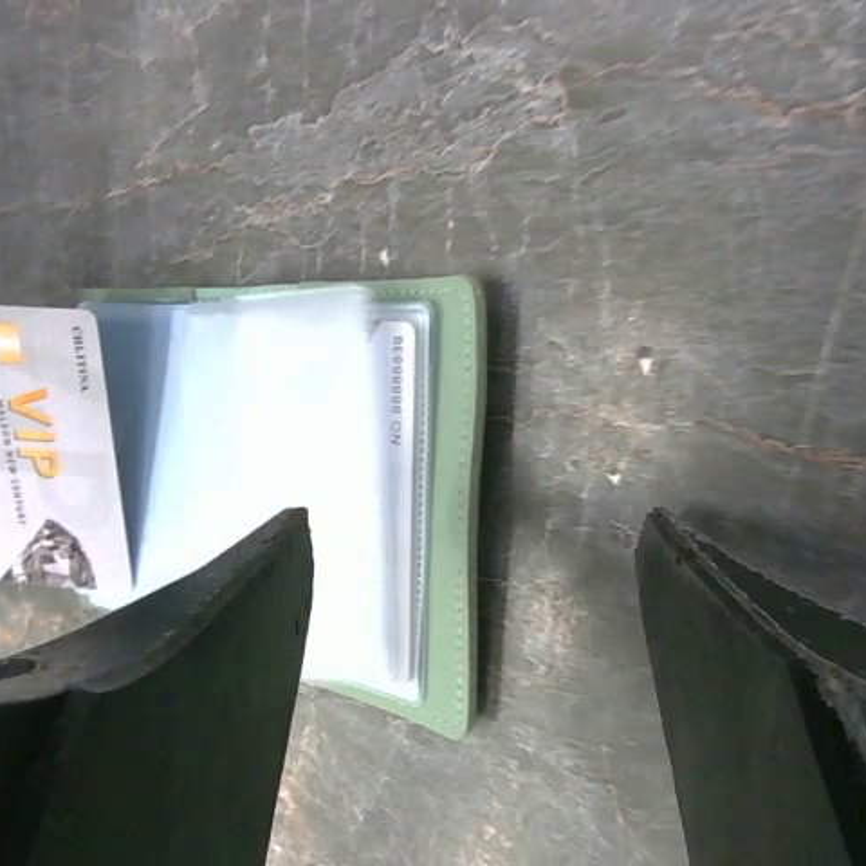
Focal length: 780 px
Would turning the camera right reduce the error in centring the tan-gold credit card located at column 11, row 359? no
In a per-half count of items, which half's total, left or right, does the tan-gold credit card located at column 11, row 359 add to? left
